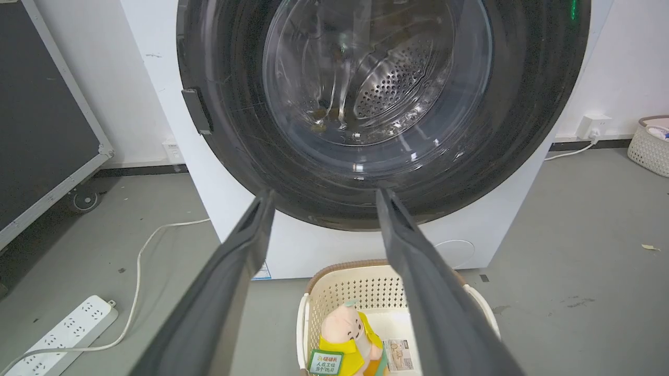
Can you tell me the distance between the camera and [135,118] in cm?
94.2

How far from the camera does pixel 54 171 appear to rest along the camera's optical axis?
0.756 meters

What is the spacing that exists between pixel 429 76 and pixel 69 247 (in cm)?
114.7

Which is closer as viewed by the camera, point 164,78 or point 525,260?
point 164,78

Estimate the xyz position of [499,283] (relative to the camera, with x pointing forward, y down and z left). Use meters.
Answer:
(0.605, 0.246, -0.408)

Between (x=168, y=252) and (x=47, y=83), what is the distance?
636mm

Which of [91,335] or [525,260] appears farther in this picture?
[525,260]

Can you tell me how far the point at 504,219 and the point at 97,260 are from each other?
1090mm

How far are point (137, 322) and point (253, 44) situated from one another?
675 millimetres

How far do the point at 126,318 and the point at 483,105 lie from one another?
2.838 ft

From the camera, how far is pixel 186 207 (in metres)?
0.915

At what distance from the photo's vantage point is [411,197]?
418 millimetres

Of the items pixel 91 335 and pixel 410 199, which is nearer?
pixel 410 199

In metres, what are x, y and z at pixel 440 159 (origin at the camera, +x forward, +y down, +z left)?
(0.403, -0.037, -0.174)

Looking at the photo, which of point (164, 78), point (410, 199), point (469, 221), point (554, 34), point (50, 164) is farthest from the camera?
point (50, 164)

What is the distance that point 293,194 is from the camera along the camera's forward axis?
41.4 cm

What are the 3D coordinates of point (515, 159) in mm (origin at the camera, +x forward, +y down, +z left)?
(363, -33, -267)

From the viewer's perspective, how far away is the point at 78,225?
881mm

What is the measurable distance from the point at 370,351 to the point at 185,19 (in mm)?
541

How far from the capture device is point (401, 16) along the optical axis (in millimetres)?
322

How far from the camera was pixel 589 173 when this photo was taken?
0.897m

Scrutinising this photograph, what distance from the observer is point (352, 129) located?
42.6 centimetres

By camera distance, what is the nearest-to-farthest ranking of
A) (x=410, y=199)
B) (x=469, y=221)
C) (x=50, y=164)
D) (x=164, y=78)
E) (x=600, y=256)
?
(x=164, y=78), (x=410, y=199), (x=469, y=221), (x=600, y=256), (x=50, y=164)
